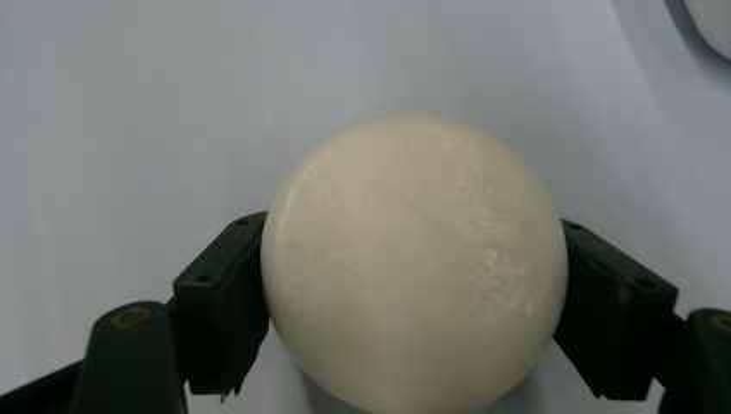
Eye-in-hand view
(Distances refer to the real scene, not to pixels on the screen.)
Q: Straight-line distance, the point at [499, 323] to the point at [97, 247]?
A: 11.2 cm.
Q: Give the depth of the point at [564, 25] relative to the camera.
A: 12.0 cm.
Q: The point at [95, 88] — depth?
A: 11.8 cm.
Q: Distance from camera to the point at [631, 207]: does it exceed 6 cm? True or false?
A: True.
